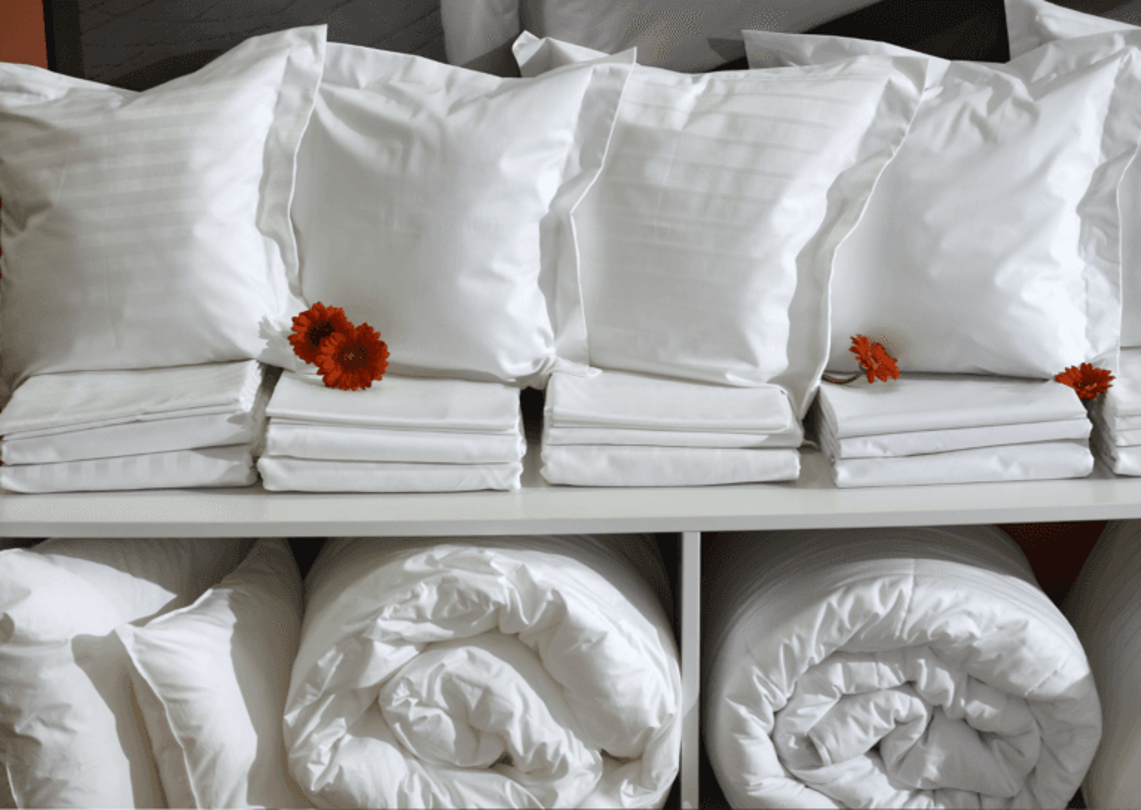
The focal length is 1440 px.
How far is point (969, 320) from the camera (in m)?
1.85
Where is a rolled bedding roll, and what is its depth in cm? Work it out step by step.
Location: (485, 674)
Opposite edges: (291, 682), (678, 671)
Size in pixels = √((678 - 291)² + (682 - 671)²) = 387 px
Actual size ≈ 47.5 cm
Distance = focal length · actual size / size in pixels = 1440 · 47.5 / 387 = 176.7 cm
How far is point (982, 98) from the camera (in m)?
1.89
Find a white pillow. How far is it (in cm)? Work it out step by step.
Location: (727, 216)
Opposite edges: (605, 367), (857, 58)
Size in pixels = √((857 - 605)² + (367 - 58)²) = 399 px
Actual size ≈ 52.2 cm
Distance = focal length · actual size / size in pixels = 1440 · 52.2 / 399 = 188.4 cm
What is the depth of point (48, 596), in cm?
174.2
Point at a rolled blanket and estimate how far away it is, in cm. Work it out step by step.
Location: (890, 672)
Opposite edges: (703, 645), (1098, 708)
Size in pixels = √((1098 - 703)² + (708 - 645)²) = 400 px
Actual size ≈ 50.1 cm
Distance = focal length · actual size / size in pixels = 1440 · 50.1 / 400 = 180.4 cm
